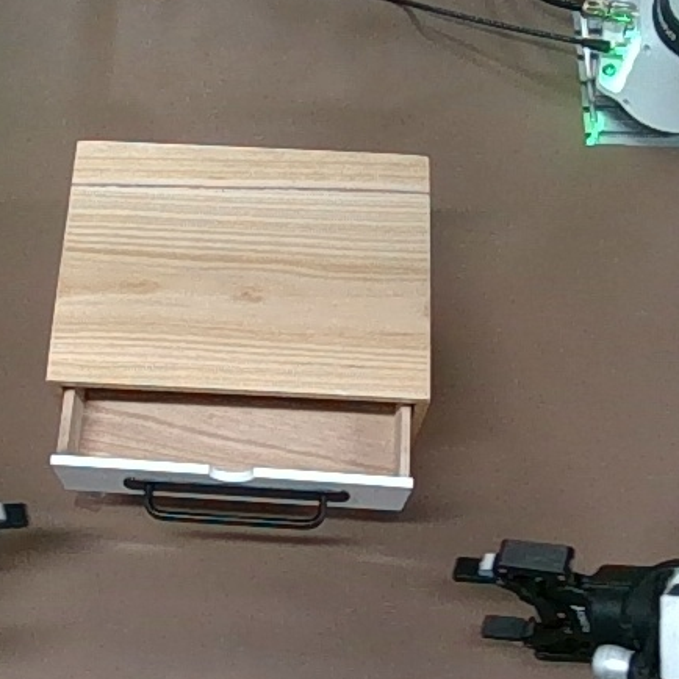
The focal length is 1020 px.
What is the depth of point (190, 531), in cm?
110.0
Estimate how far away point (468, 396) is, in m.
1.15
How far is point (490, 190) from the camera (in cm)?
123.5
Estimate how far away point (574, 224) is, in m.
1.22
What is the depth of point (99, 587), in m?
1.08
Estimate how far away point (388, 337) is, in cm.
93.5
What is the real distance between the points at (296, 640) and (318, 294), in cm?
35.8
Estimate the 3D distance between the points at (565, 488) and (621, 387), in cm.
14.1
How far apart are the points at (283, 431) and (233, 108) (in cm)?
49.3
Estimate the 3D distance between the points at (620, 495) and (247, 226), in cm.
50.1
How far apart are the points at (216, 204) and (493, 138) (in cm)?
46.2
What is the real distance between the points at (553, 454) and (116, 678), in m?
0.53
